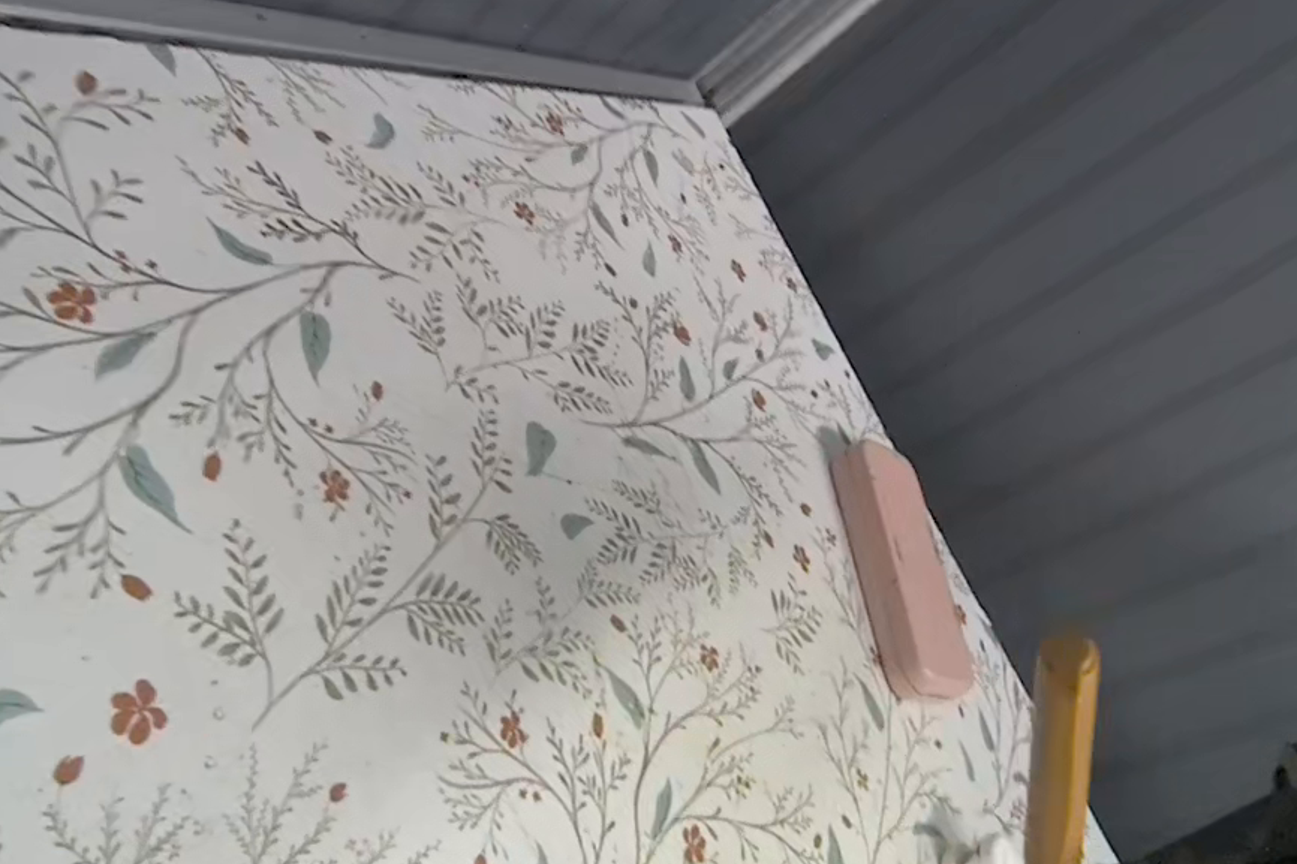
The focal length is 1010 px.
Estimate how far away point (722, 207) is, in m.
0.76
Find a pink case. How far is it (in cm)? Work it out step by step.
Pixel: (887, 526)
Opposite edges: (866, 441), (937, 700)
Size in pixels = √((937 - 866)² + (700 - 441)²) = 269 px
True size ≈ 16.3 cm
Distance from the camera = focal length · true size / size in pixels = 1010 · 16.3 / 269 = 61.2 cm
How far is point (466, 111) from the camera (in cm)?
55.8
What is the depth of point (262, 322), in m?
0.39
